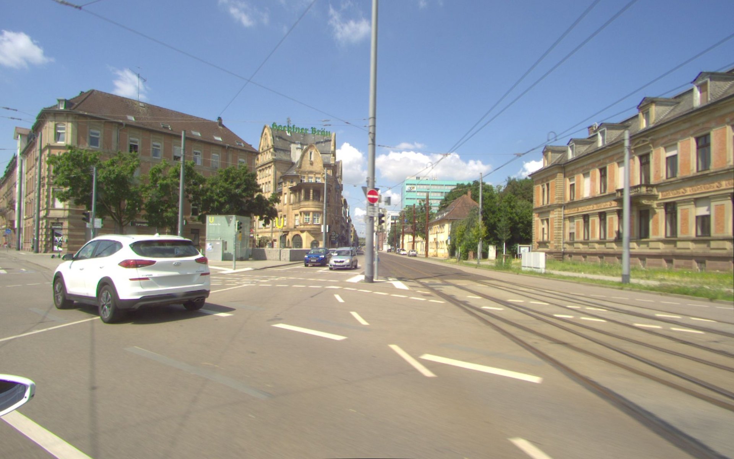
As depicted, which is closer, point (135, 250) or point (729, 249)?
point (135, 250)

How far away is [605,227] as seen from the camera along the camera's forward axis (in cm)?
3564

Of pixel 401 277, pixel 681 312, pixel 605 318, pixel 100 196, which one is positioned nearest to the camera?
pixel 605 318

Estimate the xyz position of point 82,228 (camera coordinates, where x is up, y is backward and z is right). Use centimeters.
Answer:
(85, -4293, -3260)

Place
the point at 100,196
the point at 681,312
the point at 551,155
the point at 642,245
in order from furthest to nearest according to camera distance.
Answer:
the point at 551,155 → the point at 100,196 → the point at 642,245 → the point at 681,312

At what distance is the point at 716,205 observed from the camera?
24.2m

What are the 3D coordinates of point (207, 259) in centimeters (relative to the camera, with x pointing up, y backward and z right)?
(-44, -765, -327)

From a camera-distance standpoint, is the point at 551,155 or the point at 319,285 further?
the point at 551,155

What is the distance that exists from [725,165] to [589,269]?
33.7ft

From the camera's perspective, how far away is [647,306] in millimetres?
11209

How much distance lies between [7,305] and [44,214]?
45.7m

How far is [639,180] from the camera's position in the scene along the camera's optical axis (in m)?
31.2

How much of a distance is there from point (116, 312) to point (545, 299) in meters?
11.7

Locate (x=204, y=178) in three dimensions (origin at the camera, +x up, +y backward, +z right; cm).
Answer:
(667, -4464, -1942)

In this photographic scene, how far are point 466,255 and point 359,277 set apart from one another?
44054 millimetres

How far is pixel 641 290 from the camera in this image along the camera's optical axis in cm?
1654

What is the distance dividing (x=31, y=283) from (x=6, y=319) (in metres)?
7.70

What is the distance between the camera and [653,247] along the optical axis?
29258 millimetres

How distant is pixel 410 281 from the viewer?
1700 centimetres

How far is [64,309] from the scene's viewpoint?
8.01 meters

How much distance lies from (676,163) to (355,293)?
29116mm

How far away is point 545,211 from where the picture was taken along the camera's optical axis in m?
45.0
